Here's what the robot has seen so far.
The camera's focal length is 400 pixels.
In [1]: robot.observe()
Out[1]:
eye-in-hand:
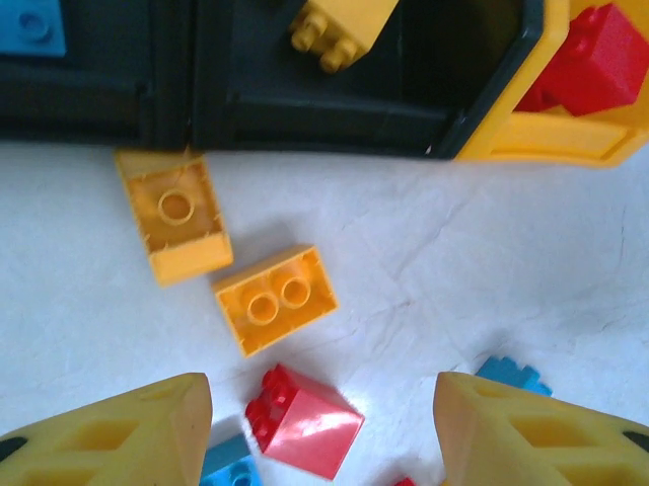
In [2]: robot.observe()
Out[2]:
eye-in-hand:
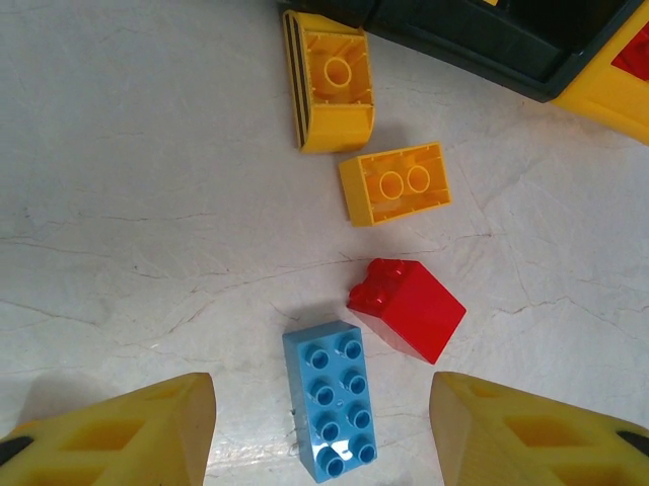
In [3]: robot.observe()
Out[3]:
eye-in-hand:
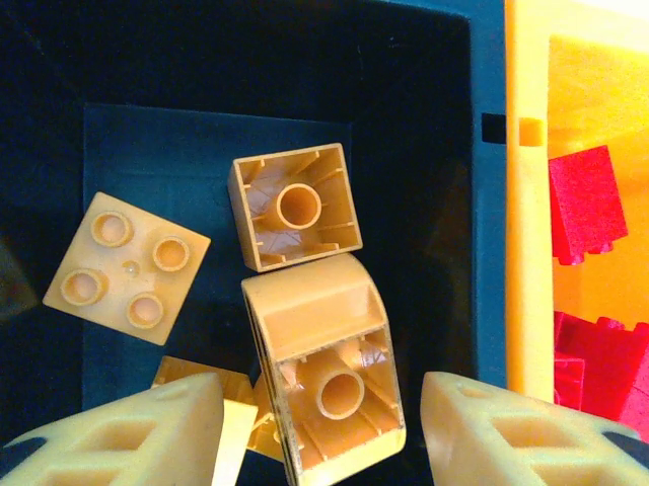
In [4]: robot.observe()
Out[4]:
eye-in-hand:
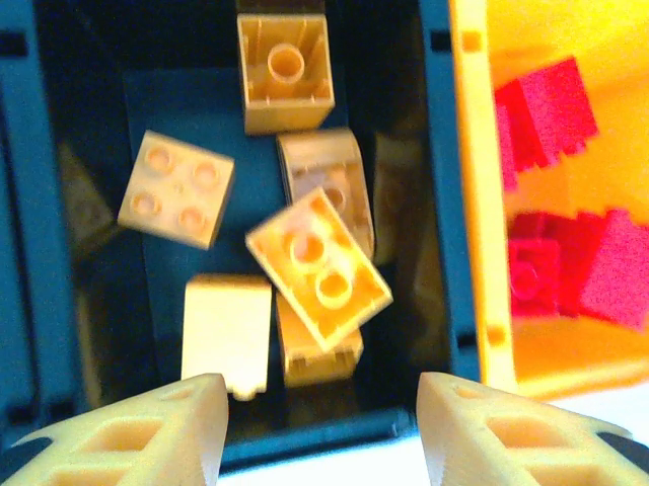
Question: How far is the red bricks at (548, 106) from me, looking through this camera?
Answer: roughly 174 millimetres

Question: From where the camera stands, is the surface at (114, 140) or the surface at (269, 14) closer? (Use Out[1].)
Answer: the surface at (114, 140)

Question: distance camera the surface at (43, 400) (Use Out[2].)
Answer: roughly 147 millimetres

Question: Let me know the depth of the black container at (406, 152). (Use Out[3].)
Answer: roughly 118 millimetres

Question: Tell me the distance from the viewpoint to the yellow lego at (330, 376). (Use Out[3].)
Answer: roughly 103 millimetres

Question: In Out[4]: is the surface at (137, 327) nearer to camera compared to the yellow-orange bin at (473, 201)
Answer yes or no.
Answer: no

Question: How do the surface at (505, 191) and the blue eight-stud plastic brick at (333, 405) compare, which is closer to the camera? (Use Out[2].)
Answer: the blue eight-stud plastic brick at (333, 405)

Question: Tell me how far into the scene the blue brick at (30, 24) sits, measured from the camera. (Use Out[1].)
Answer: roughly 133 millimetres

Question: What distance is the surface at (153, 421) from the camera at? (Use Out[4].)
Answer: roughly 69 millimetres

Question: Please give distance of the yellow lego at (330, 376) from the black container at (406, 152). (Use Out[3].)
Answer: roughly 67 millimetres

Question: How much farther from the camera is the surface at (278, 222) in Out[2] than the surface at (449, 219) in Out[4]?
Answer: 67 millimetres

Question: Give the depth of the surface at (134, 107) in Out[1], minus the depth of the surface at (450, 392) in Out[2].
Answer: 49 millimetres

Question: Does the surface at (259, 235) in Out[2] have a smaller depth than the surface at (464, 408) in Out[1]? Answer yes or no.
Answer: no

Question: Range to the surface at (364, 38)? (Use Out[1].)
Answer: roughly 165 millimetres

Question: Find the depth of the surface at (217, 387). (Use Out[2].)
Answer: roughly 173 millimetres

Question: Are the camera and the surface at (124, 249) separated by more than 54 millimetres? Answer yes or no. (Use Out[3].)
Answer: yes

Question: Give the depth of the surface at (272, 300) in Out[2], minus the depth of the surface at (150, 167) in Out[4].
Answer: 50 millimetres

